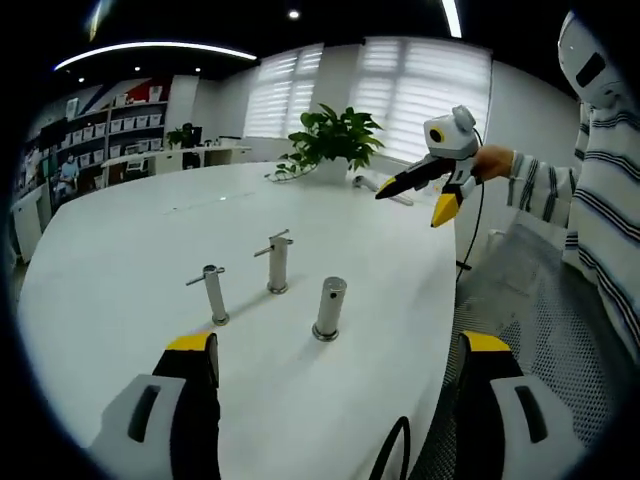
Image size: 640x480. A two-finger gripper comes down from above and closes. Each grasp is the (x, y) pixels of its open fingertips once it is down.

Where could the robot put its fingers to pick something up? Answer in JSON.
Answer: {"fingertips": [[201, 292], [226, 301]]}

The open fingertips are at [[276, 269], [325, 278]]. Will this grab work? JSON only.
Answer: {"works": false, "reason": "finger_hits_object"}

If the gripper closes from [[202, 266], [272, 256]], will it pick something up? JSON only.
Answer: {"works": false, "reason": "finger_hits_object"}

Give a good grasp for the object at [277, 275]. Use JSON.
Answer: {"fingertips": [[244, 262], [311, 266]]}

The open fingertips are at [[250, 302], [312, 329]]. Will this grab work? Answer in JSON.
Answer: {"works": false, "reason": "misses"}

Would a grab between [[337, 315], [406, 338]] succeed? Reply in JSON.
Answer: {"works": false, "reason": "finger_hits_object"}

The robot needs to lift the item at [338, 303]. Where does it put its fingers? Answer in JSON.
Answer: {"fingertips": [[299, 296], [360, 320]]}

